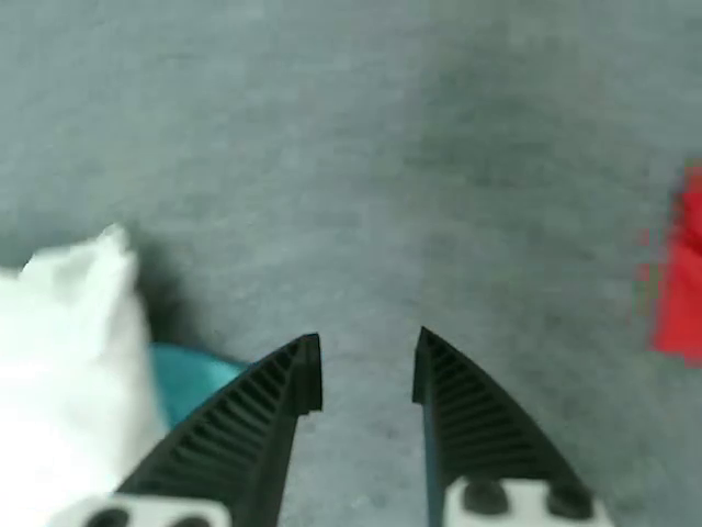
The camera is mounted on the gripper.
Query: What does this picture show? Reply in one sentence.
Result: A two-fingered gripper with dark, ridged fingers is over a grey surface, with a crumpled white item and something teal on the left and something red at the right edge.
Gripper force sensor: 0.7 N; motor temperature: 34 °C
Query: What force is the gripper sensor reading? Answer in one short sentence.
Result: The gripper force sensor reads 0.7 N.
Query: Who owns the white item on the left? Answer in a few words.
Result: Can't tell from the photo.
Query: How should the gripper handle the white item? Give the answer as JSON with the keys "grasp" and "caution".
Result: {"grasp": "pinch a raised fold between the fingers", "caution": "it looks soft, so close gently and lift slowly"}
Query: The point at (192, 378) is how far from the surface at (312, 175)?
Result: Approximately 12.0 cm.
